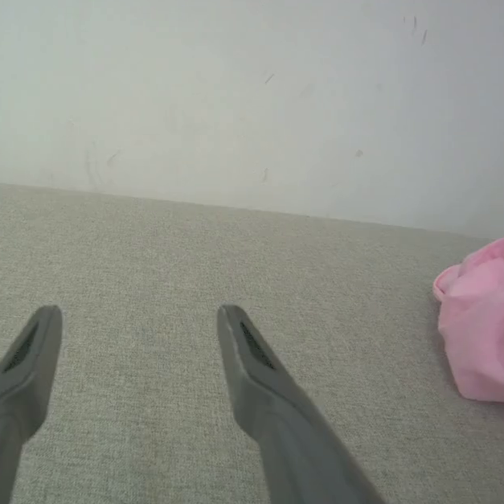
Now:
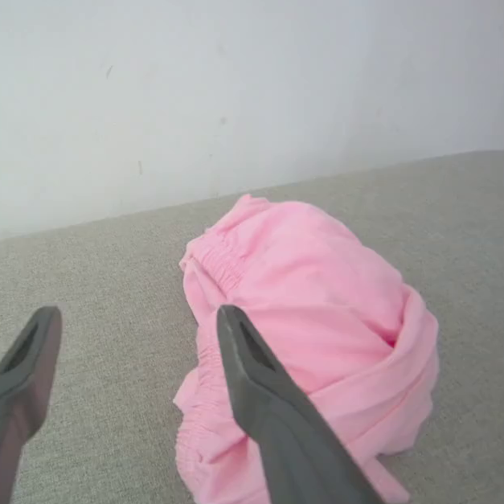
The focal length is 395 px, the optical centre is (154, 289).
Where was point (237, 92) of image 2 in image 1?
[381, 128]
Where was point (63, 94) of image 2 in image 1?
[221, 87]
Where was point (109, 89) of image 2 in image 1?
[263, 93]
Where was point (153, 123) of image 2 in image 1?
[291, 135]
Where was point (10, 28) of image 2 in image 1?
[198, 18]
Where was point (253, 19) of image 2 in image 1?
[419, 64]
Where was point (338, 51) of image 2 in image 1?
[494, 115]
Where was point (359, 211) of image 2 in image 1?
hidden
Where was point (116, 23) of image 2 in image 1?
[290, 36]
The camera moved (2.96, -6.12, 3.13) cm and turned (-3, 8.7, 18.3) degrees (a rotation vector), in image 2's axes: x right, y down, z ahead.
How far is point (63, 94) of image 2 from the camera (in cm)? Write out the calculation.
In image 1: (221, 87)
Lens distortion: small
Corrected for the turn = (221, 87) rotated by (3, -8.7, -18.3) degrees = (91, 59)
Disparity in y = 59 − 94 = -35 px
Pixels from centre = 59 − 289 = -230 px
Depth = (focal length × move down − pixels from centre × move ahead) / disparity = (395 × (-6.12) − (-230) × 3.13) / (-35) = (-2417.4 − (-719.9)) / (-35) = -1697.5 / (-35) = 48.5 cm
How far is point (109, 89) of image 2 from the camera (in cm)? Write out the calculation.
In image 1: (263, 93)
Lens distortion: small
Corrected for the turn = (263, 93) rotated by (3, -8.7, -18.3) degrees = (134, 55)
Disparity in y = 55 − 89 = -34 px
Pixels from centre = 55 − 289 = -234 px
Depth = (focal length × move down − pixels from centre × move ahead) / disparity = (395 × (-6.12) − (-234) × 3.13) / (-34) = (-2417.4 − (-732.42)) / (-34) = -1684.98 / (-34) = 49.6 cm
